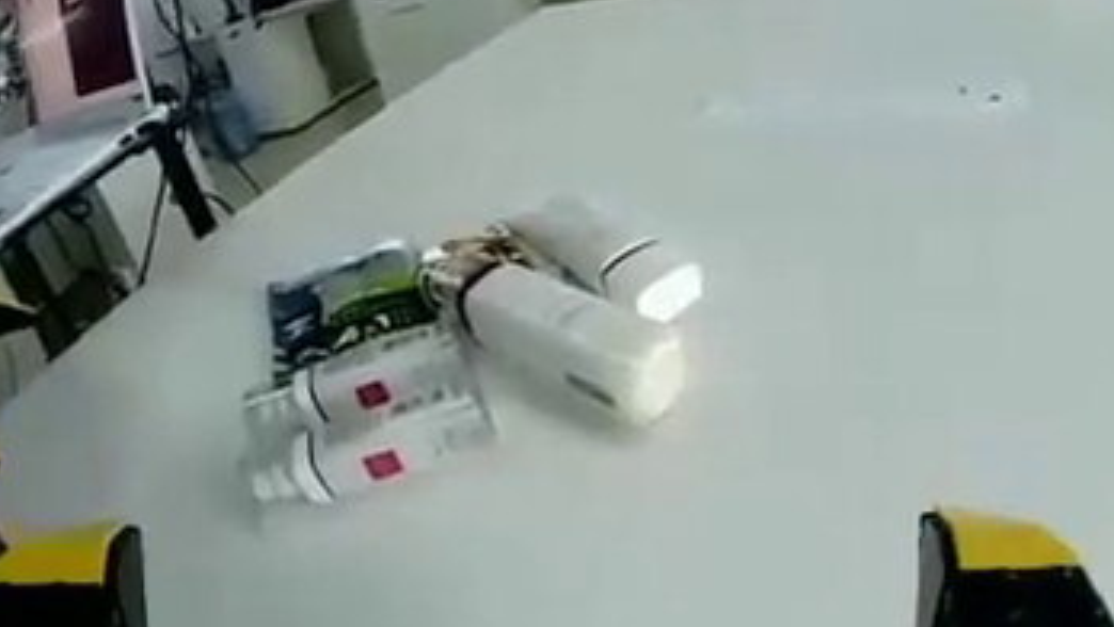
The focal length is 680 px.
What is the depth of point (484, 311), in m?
0.34
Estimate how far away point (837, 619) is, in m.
0.18
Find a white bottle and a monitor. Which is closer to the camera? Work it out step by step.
White bottle: at (574, 340), depth ~ 29.1 cm
Monitor: at (75, 20), depth ~ 60.6 cm
Comparison: 29.1 < 60.6
Answer: white bottle
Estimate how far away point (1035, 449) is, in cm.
19.9
